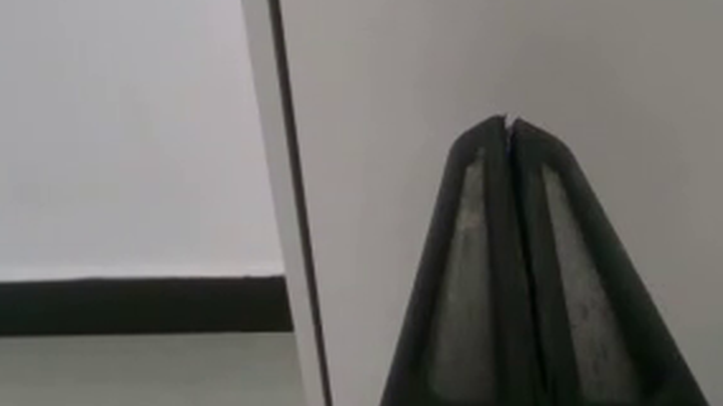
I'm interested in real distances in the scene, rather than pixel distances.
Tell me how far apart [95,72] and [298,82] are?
0.395 m

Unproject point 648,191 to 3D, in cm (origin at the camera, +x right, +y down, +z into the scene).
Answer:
(12.4, -0.5, 35.1)

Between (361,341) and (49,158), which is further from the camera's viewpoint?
(49,158)

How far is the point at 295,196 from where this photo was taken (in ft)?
1.136

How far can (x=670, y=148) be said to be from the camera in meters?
0.336

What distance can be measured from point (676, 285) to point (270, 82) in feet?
0.711

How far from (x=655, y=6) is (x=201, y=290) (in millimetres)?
580

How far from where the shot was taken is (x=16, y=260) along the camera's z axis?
0.788m

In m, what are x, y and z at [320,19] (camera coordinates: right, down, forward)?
(-0.014, -0.065, 0.297)

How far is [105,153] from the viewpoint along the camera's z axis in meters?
0.711

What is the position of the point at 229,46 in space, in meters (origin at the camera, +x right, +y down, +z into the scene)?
(-0.098, -0.118, 0.637)

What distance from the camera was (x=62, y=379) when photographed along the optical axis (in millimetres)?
807

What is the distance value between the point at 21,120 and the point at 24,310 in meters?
0.210

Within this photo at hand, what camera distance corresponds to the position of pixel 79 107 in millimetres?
683

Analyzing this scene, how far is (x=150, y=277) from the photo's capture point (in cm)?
79.0

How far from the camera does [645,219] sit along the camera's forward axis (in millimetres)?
360

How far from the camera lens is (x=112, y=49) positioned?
64.9 centimetres

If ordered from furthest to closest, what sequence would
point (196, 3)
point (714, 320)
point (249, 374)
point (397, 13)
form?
point (249, 374)
point (196, 3)
point (714, 320)
point (397, 13)

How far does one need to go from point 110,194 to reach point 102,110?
0.282 ft

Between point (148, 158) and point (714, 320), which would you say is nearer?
point (714, 320)

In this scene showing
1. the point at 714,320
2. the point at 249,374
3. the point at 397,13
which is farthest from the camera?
the point at 249,374

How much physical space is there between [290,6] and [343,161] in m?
0.070

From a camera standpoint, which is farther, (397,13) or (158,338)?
(158,338)
